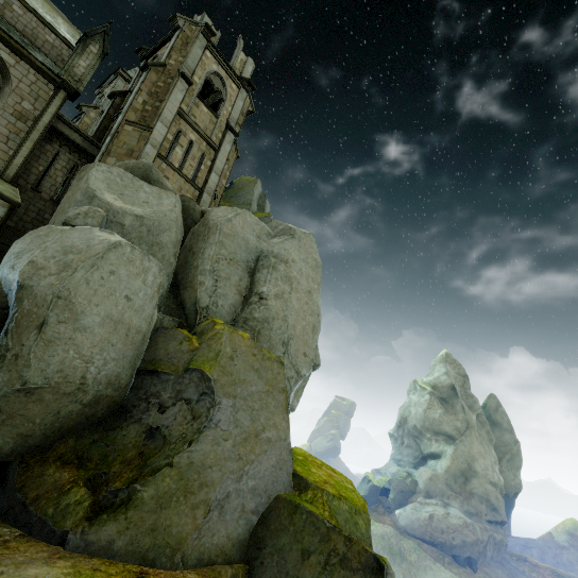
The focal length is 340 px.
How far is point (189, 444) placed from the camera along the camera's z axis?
9.31 meters

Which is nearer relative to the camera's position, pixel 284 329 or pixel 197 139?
pixel 284 329

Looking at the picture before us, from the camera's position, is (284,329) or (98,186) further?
(284,329)

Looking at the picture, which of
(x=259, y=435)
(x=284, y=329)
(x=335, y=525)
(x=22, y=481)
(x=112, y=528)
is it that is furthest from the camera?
(x=284, y=329)

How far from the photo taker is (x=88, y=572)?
6439mm

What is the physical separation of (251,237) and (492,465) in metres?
52.9

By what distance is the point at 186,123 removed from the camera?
2153 centimetres

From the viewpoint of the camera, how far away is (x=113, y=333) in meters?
9.92

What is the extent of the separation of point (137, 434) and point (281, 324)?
8306 millimetres

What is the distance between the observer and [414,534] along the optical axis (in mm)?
39179

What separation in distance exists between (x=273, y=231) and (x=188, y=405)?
43.5 ft

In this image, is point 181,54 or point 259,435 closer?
point 259,435

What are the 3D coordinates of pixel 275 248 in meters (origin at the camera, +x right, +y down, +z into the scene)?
(-0.74, -2.19, 18.47)

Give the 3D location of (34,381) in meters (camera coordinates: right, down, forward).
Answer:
(-6.28, 2.30, 8.33)

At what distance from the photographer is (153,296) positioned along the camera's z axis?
1124 cm

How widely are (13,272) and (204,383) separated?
6225mm

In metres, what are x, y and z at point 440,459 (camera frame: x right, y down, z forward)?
(21.93, 24.80, 48.56)

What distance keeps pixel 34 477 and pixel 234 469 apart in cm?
486

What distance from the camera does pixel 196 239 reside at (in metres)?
16.3

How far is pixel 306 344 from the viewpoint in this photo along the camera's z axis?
1808 centimetres

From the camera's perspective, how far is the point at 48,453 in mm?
8831

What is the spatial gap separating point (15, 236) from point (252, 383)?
13.6 meters

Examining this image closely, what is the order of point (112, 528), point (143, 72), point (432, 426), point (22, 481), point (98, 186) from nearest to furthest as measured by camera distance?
point (112, 528), point (22, 481), point (98, 186), point (143, 72), point (432, 426)
